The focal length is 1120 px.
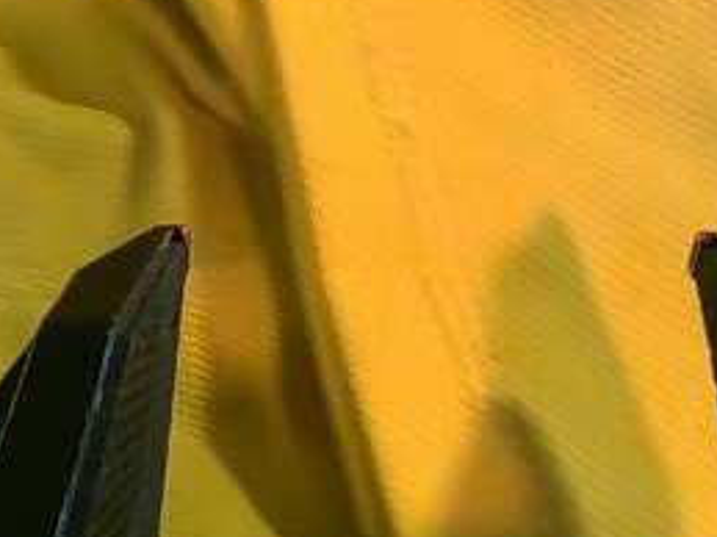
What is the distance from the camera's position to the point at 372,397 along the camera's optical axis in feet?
0.390

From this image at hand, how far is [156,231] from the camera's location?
10.4 cm

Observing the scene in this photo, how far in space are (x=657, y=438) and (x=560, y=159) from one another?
3.6 centimetres

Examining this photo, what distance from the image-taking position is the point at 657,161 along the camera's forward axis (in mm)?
145

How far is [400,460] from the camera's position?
119 millimetres

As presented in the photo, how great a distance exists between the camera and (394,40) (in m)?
0.136

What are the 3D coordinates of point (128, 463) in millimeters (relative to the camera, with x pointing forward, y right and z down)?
(87, -17, 15)

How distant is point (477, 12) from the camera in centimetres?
14.2

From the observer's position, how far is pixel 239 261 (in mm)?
136

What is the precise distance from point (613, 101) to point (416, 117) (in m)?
0.028

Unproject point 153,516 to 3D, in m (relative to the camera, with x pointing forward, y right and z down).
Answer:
(0.096, -0.017, 0.020)

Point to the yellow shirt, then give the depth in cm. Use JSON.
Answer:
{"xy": [546, 106], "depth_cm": 14.3}

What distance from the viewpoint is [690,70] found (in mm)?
147

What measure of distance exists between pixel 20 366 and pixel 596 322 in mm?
72
